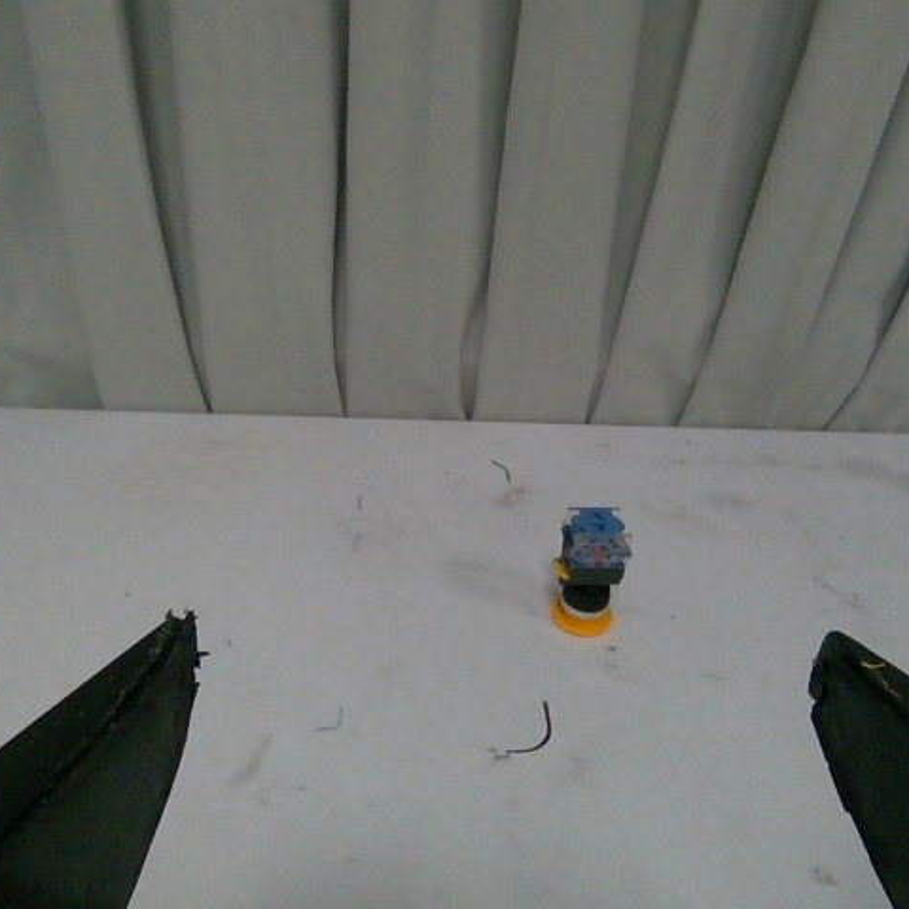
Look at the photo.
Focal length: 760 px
> Along the approach direction, how far must the gripper still advance to reach the yellow cap @ (576, 625)? Give it in cm.
About 27.8cm.
> In the end effector frame, what up/down move lines me up with the yellow cap @ (576, 625)? Give it in cm.
25.0cm down relative to the gripper axis.
> Would the gripper have to move left or right to meet the yellow cap @ (576, 625)?
Easy: right.
